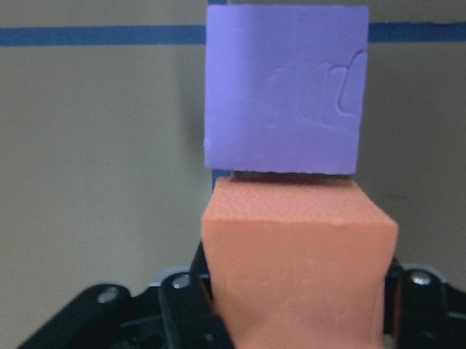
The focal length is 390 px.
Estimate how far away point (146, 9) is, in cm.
19.7
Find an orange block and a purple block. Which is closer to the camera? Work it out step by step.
Orange block: pixel (296, 258), depth ~ 11.7 cm
Purple block: pixel (284, 90), depth ~ 14.0 cm
Compare the depths: 11.7 < 14.0
Closer: orange block
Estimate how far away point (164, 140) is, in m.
0.209
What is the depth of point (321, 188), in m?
0.151
